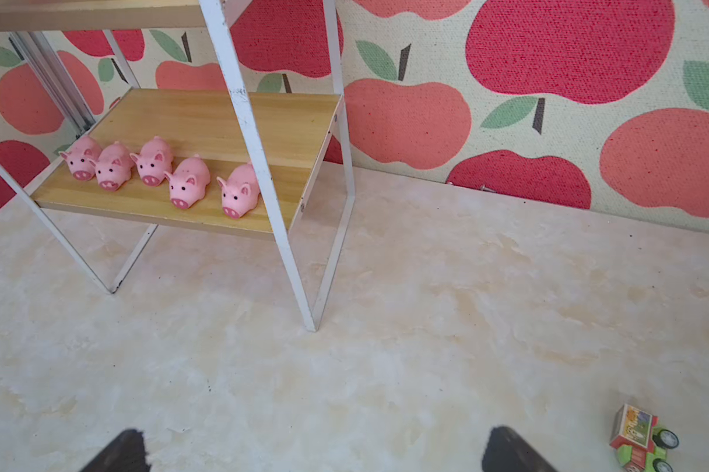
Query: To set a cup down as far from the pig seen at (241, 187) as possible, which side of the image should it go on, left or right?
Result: right
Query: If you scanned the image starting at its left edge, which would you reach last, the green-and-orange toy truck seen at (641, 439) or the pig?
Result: the green-and-orange toy truck
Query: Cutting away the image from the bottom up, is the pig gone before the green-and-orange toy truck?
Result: no
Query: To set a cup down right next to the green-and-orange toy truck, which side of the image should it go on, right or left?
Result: right
